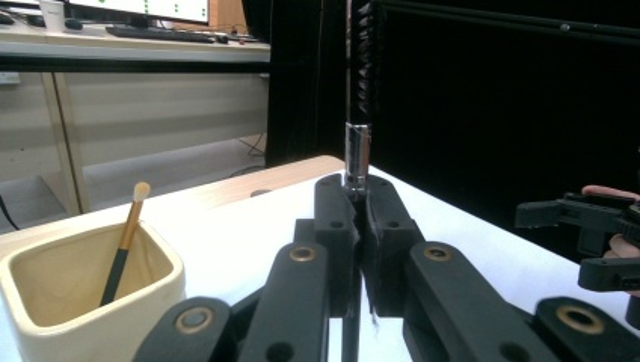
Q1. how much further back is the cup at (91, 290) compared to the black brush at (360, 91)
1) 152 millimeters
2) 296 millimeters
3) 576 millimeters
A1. 1) 152 millimeters

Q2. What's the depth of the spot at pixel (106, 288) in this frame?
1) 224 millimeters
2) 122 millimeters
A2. 1) 224 millimeters

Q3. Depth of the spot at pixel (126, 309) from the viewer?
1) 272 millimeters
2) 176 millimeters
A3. 2) 176 millimeters

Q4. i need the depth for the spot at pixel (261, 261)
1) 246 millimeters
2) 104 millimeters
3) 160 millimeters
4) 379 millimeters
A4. 4) 379 millimeters

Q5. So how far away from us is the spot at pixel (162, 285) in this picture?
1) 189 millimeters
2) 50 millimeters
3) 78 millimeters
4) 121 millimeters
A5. 1) 189 millimeters

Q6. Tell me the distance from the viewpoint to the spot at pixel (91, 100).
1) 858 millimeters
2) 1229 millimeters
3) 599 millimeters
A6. 2) 1229 millimeters

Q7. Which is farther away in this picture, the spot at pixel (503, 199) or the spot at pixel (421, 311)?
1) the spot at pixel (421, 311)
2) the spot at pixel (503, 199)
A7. 2) the spot at pixel (503, 199)

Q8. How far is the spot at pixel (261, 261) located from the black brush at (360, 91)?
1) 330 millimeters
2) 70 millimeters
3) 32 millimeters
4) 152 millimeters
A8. 1) 330 millimeters

